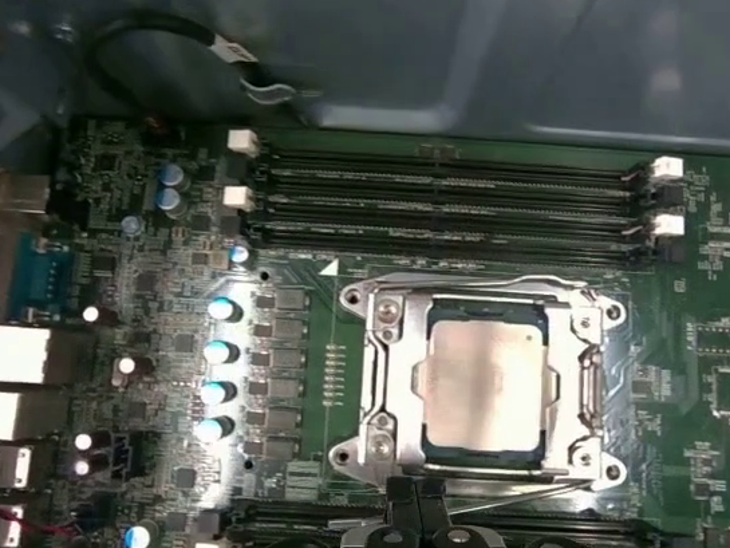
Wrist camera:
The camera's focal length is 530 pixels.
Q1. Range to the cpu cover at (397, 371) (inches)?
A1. 7.1

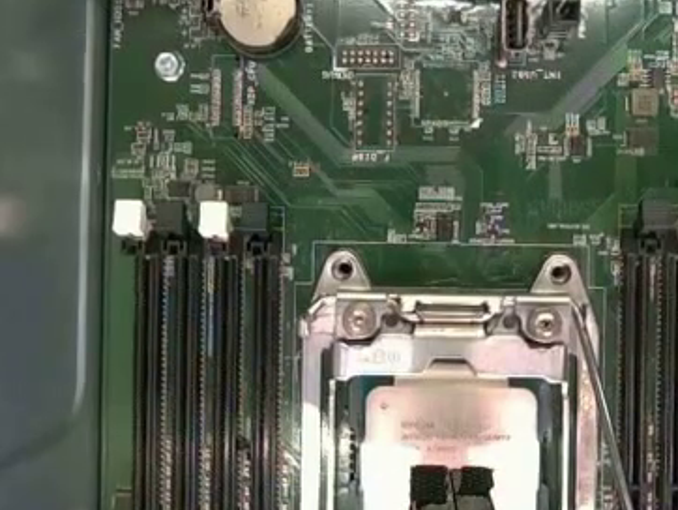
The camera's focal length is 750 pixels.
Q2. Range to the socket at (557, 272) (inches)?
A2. 7.4

